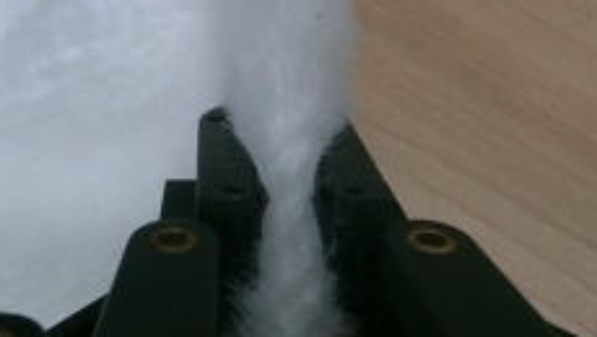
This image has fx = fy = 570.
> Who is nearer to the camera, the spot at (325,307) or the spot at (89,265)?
the spot at (325,307)
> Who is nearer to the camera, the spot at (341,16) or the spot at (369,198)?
the spot at (369,198)
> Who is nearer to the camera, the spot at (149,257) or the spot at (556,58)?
the spot at (149,257)
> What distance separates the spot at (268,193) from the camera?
about 3.6 in
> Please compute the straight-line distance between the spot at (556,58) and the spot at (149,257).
about 5.4 in
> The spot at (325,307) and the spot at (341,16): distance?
about 3.6 in
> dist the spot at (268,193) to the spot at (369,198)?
about 0.7 in
